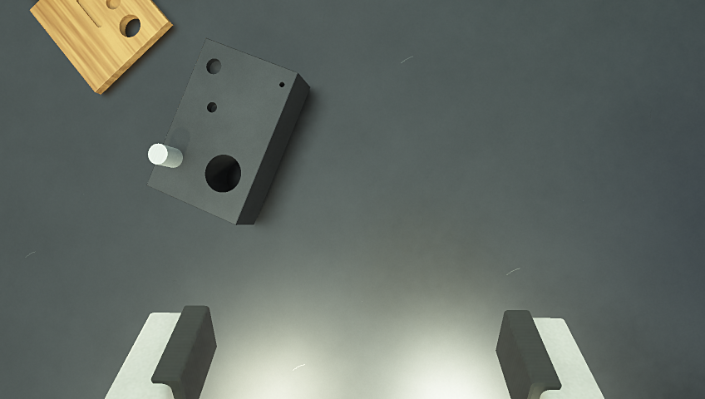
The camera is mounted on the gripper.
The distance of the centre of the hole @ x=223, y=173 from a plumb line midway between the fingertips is 6.1 in.
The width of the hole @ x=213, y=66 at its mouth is 0.5 in.
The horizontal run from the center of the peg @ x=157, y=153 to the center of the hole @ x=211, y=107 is 2.0 in.
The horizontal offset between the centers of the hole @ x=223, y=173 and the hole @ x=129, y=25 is 6.9 in.
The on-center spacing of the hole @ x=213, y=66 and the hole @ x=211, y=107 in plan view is 1.3 in.
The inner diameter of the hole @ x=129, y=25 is 0.8 in.
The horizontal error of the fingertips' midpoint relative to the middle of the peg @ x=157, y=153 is 7.9 in.
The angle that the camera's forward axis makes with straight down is 9 degrees.
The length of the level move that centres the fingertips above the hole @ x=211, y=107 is 7.6 in.
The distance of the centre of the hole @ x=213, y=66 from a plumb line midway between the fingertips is 8.4 in.
